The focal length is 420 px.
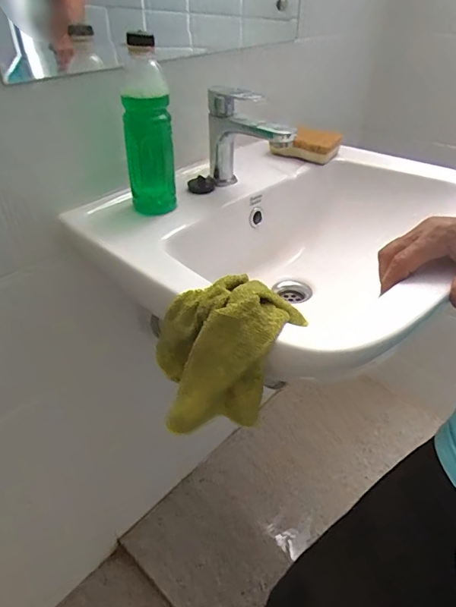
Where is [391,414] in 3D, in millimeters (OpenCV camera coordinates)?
(451, 307, 1171)

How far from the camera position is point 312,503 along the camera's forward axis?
104.2 centimetres

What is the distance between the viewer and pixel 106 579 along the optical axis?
3.024ft

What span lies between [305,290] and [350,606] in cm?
39.2

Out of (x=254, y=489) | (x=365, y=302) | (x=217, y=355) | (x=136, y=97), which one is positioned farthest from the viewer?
(x=254, y=489)

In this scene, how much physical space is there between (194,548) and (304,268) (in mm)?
699

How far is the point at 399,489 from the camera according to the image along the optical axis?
0.463 metres

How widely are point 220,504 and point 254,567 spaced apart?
0.509 feet

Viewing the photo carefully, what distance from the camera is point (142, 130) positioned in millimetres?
464

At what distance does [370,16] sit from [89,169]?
69.7 cm

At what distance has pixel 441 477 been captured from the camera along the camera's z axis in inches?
17.80

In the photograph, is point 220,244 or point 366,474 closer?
point 220,244

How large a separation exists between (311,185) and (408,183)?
148mm

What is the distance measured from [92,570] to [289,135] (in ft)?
3.220

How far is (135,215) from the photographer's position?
53.2cm

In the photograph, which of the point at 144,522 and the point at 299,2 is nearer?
the point at 299,2

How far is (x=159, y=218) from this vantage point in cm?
53.3

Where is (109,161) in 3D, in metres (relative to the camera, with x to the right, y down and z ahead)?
(-0.191, -0.227, 0.682)

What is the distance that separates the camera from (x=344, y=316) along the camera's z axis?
24.79 inches

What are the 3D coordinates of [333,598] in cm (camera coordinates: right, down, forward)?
(11.5, 32.2, 46.4)

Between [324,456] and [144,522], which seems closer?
[144,522]

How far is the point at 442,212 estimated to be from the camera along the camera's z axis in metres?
0.641

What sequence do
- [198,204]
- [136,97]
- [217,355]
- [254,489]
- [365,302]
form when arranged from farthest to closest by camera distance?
[254,489]
[365,302]
[198,204]
[136,97]
[217,355]
